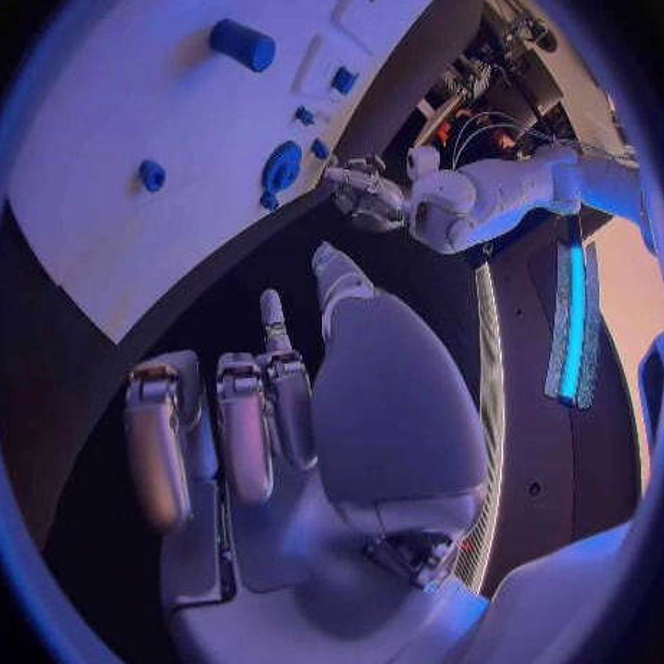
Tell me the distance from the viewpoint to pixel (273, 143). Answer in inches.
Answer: It's 6.6 in away.
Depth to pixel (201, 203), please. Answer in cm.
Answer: About 14.2 cm from the camera.
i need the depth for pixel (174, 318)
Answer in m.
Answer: I'd estimate 0.232 m.
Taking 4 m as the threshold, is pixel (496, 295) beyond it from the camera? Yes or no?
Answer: no
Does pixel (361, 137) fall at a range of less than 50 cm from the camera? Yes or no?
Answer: yes
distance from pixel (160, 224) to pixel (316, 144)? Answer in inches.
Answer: Just about 8.9 in.
